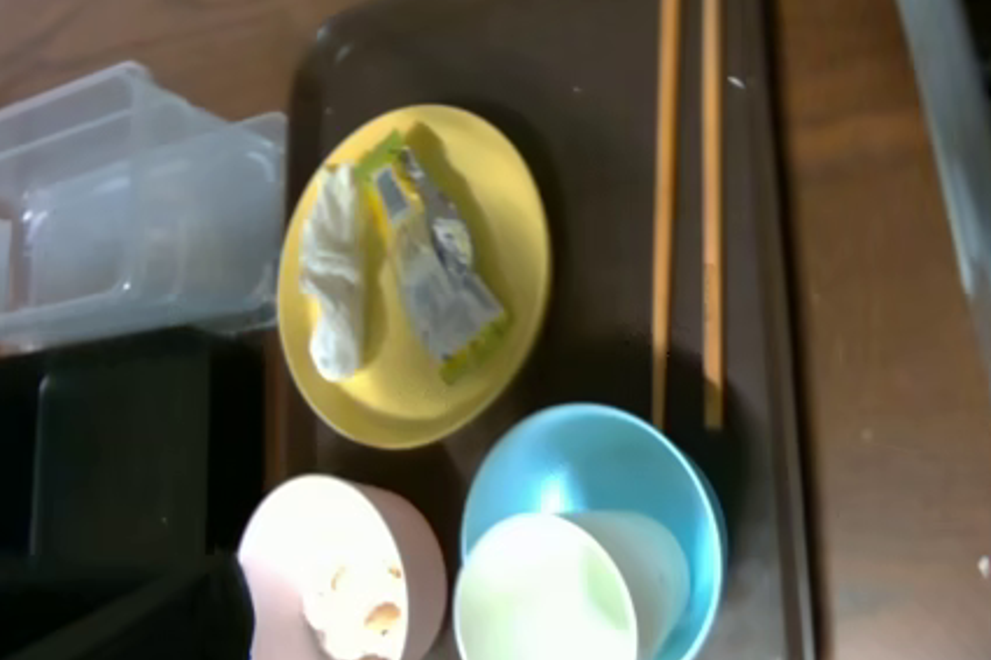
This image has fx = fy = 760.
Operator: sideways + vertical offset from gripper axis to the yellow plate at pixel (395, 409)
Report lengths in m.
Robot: Shift 0.120 meters to the left and 0.138 meters down.
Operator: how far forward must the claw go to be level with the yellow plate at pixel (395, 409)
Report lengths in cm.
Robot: I'd say 29.0 centimeters.
